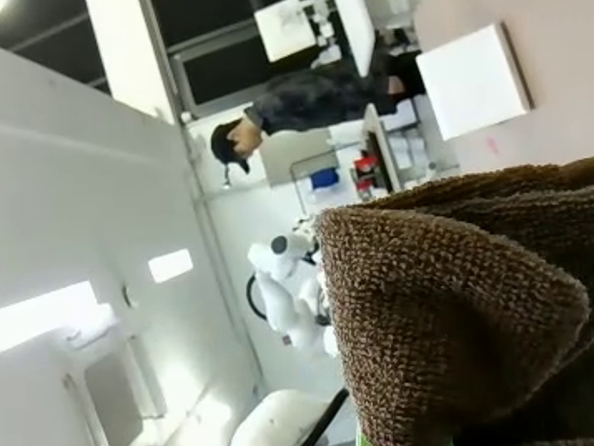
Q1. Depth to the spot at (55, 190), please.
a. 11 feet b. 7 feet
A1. a. 11 feet

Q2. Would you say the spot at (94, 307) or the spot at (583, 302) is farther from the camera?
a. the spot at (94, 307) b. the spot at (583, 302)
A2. a. the spot at (94, 307)

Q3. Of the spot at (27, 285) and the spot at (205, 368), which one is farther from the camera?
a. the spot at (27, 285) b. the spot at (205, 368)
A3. b. the spot at (205, 368)

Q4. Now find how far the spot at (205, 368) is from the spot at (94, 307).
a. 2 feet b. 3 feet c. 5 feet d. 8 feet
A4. c. 5 feet

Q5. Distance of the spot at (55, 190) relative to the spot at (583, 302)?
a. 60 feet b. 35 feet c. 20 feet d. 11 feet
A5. d. 11 feet

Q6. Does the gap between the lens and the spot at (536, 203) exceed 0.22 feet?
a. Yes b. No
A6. a. Yes

